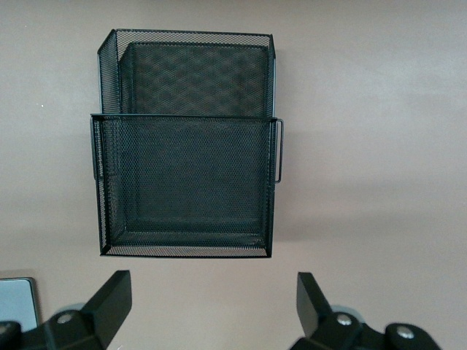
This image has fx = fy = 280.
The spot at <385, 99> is 0 millimeters above the tabletop.
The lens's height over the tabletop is 530 millimeters.
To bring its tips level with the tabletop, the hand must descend 378 millimeters.
